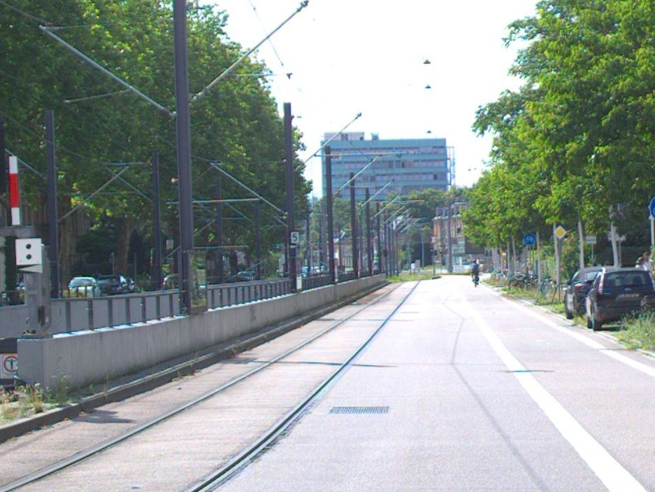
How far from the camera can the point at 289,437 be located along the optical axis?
872 inches

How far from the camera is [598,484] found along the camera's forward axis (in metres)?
16.8

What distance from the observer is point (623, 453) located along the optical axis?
19.8 m

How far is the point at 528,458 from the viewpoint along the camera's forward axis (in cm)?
1935

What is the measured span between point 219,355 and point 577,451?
21529mm

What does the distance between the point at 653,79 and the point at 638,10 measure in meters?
2.29

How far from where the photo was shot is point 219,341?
45.8 meters

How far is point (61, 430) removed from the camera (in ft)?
77.3

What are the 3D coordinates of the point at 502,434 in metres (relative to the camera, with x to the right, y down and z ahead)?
(1.67, 1.79, 22.86)

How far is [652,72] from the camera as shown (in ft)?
157

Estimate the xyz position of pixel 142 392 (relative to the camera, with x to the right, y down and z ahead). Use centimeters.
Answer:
(-235, 185, 3054)

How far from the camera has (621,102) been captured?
1892 inches

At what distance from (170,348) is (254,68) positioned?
9260mm

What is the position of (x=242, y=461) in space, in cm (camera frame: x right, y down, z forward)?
(-68, 171, 1923)

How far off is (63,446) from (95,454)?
2.85 feet

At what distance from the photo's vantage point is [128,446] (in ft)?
70.4

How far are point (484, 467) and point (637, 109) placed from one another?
97.4ft
